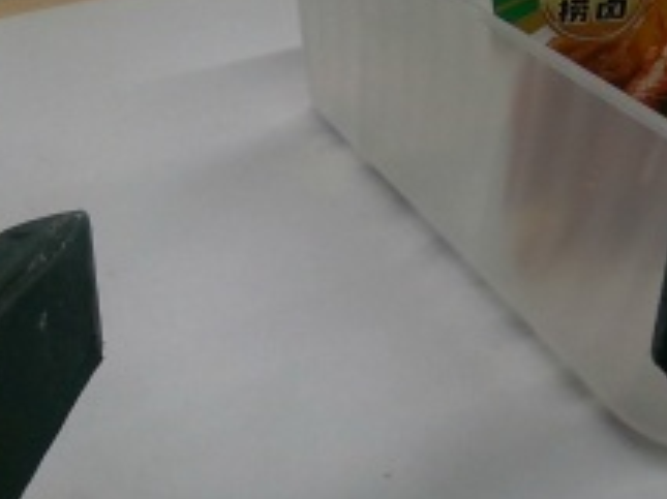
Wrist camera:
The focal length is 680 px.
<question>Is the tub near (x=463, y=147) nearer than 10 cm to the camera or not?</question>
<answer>No.</answer>
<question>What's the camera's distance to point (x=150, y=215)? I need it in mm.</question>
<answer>278 mm.</answer>
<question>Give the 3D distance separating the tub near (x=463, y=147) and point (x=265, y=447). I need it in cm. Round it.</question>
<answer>11 cm.</answer>
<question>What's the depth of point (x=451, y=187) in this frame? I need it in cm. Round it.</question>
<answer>24 cm.</answer>
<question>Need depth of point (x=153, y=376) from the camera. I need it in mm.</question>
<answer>221 mm.</answer>
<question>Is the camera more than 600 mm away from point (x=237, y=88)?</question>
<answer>No.</answer>
